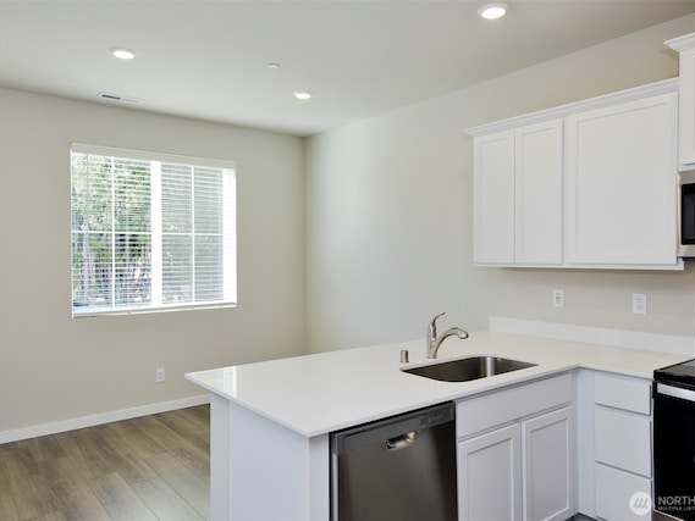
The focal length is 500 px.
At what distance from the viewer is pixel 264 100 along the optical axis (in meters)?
4.11

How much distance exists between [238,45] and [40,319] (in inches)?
105

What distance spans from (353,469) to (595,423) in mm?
1447

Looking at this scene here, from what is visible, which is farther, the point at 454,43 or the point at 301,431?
the point at 454,43

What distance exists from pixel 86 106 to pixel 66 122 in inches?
8.2

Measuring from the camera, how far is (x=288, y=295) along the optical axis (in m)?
5.43

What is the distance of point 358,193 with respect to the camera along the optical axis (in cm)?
478

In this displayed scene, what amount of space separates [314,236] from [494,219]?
2.52 m

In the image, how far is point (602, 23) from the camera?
8.96 ft

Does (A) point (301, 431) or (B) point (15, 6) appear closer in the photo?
(A) point (301, 431)

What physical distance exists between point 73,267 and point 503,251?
3383 mm

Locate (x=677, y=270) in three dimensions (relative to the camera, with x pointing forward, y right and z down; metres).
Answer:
(2.48, 1.63, 0.05)

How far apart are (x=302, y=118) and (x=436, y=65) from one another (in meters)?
1.69

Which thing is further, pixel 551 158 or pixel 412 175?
pixel 412 175

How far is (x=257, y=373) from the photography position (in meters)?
2.31

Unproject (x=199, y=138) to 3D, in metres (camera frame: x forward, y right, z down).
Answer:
(4.77, -1.40, -1.16)

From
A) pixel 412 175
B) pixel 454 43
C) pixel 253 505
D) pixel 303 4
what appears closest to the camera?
pixel 253 505

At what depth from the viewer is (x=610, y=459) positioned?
2436 millimetres

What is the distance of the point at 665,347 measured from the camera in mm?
2693

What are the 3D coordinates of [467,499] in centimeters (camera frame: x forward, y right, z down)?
(207, 49, 99)

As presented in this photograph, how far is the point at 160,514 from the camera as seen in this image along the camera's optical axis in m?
2.79

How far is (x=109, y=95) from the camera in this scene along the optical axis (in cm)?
398

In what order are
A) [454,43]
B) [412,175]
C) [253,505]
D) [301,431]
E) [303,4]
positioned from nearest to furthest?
[301,431] < [253,505] < [303,4] < [454,43] < [412,175]
